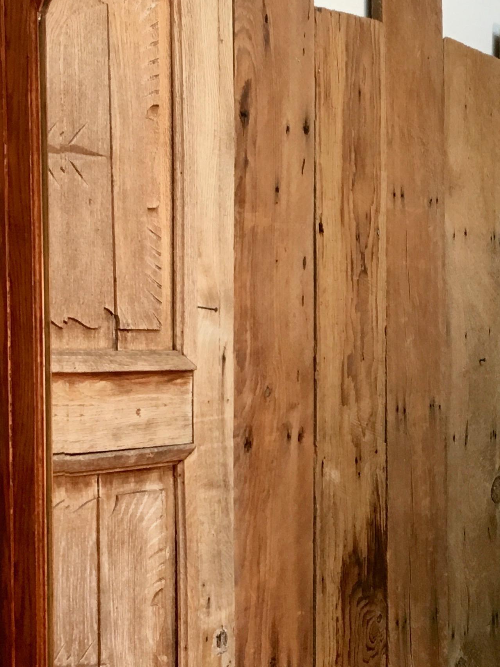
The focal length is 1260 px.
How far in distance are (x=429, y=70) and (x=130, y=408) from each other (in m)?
0.45

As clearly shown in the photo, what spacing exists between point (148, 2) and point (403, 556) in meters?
0.58

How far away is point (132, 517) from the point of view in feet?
4.14

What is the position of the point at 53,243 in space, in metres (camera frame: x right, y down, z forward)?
(-0.19, -0.09, 1.30)

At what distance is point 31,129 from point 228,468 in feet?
1.29

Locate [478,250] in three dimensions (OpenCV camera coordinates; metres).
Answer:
(0.18, -0.07, 1.01)

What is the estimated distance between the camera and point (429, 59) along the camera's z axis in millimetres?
1048

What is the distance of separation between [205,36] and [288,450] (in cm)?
39

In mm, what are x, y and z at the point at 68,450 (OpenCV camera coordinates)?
(-181, 118, 1290)

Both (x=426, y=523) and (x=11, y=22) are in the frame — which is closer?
(x=426, y=523)

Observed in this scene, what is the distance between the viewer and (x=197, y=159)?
1.21 m

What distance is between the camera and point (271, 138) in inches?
45.8

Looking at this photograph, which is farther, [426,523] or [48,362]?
[48,362]

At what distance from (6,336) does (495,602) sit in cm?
58

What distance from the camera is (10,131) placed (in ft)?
4.30

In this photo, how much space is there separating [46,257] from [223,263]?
0.20 metres

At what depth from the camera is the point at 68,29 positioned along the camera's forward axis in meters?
1.29

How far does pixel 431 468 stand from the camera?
1.05m

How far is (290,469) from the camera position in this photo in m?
1.15

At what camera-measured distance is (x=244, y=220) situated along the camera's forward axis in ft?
3.88
